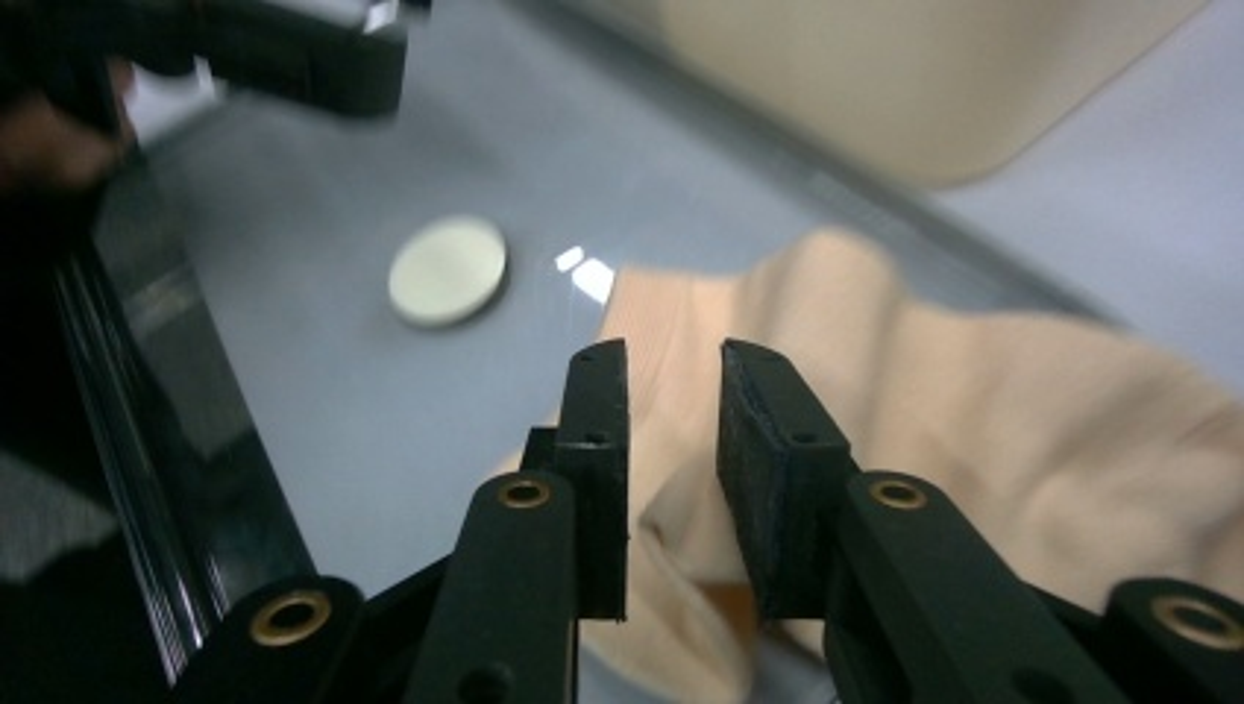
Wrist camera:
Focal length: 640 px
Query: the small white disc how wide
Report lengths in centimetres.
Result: The real width of the small white disc is roughly 3.6cm.
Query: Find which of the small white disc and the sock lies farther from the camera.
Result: Ranking the small white disc and the sock by depth, the farther comes out as the small white disc.
